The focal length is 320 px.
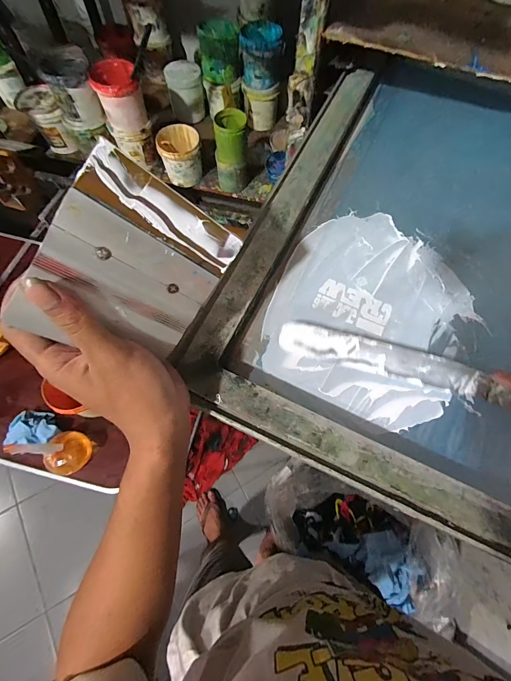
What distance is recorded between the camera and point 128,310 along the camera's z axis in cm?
22.4

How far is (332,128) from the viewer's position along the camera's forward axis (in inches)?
15.25

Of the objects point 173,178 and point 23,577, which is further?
point 23,577

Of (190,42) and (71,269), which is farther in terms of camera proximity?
(190,42)

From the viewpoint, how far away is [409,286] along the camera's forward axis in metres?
0.348

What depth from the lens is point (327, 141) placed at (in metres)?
0.381

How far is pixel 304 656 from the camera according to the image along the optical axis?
22.6cm

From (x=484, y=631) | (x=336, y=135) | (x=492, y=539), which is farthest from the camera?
(x=484, y=631)

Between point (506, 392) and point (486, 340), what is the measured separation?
68mm

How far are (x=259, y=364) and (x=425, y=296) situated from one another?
0.197 m

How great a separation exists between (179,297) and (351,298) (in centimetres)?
19.3

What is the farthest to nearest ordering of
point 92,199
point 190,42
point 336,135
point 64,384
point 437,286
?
point 190,42 > point 336,135 > point 437,286 > point 64,384 > point 92,199

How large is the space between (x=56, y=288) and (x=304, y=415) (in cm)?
20.3

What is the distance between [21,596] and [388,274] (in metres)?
1.748

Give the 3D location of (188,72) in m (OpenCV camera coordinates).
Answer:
(-0.213, -0.861, 1.028)

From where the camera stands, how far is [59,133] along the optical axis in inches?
39.46

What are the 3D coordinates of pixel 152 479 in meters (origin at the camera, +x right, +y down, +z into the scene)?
(-0.074, 0.101, 0.239)

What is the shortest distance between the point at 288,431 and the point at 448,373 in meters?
0.167

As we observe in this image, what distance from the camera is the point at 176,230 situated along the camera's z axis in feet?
0.696

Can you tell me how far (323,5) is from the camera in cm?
34.7

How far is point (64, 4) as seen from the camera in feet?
3.714

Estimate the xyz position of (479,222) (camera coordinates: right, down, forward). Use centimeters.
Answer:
(26.7, -14.1, 37.3)
